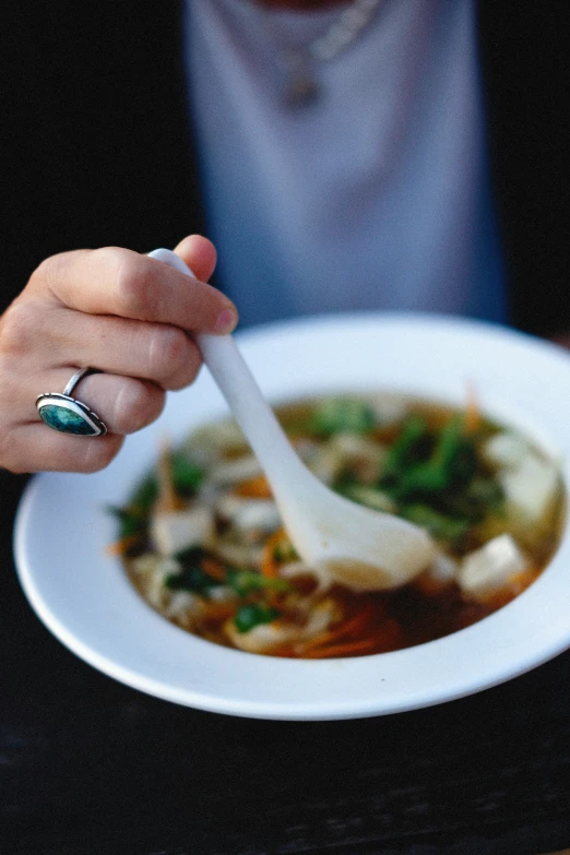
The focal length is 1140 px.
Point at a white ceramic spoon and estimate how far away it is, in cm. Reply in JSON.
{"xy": [309, 498], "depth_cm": 36.4}
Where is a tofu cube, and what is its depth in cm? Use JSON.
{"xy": [490, 568], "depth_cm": 37.1}
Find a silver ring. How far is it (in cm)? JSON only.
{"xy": [70, 410], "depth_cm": 34.1}
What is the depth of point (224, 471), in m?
0.45
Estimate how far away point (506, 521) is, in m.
0.41
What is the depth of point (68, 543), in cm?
37.8
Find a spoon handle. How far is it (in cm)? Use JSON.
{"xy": [245, 398], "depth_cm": 34.9}
